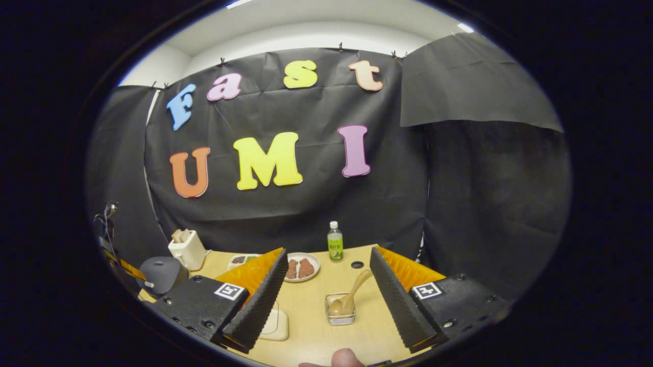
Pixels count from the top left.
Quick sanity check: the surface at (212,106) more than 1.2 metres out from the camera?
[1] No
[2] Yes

[1]

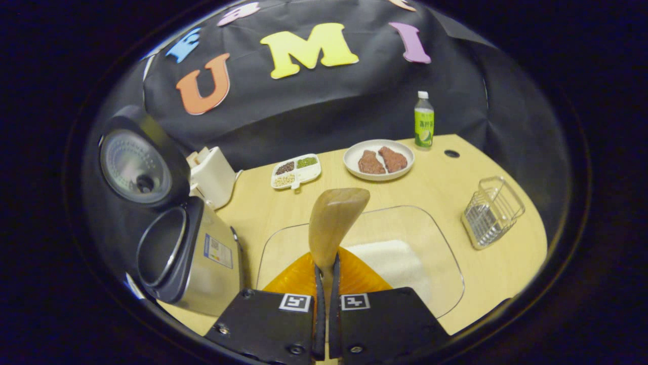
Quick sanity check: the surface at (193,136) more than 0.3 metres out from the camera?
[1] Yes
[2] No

[1]

